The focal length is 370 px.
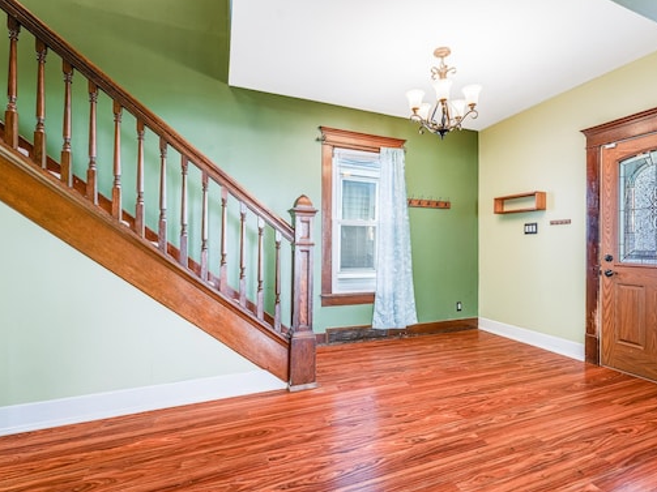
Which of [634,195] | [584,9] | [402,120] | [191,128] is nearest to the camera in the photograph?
[584,9]

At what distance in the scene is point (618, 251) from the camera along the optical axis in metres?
2.98

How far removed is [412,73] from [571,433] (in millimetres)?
2931

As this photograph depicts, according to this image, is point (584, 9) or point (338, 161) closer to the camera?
point (584, 9)

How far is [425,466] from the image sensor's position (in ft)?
5.72

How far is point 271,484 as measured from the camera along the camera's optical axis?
1.69 meters

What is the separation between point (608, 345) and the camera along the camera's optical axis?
3044 millimetres

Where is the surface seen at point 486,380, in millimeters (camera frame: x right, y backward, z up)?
(1270, -2831, -1075)

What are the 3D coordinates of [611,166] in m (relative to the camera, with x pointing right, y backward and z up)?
(2.50, -3.01, 0.70)

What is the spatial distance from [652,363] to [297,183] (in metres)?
3.56

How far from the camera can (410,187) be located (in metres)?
4.38

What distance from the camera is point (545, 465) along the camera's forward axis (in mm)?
1707

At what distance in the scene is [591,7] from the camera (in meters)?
2.18

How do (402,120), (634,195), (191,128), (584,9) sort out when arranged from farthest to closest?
(402,120) → (191,128) → (634,195) → (584,9)

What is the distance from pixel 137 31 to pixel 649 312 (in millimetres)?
5041

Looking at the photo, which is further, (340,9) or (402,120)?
(402,120)

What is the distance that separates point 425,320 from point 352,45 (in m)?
3.11

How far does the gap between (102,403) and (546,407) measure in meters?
2.81

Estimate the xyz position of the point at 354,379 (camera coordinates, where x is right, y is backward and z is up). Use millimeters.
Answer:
(223, -2959, -1073)

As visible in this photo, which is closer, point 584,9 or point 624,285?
point 584,9

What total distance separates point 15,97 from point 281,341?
2.14 metres

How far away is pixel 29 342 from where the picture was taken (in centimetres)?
227

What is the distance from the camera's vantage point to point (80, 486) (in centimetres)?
174
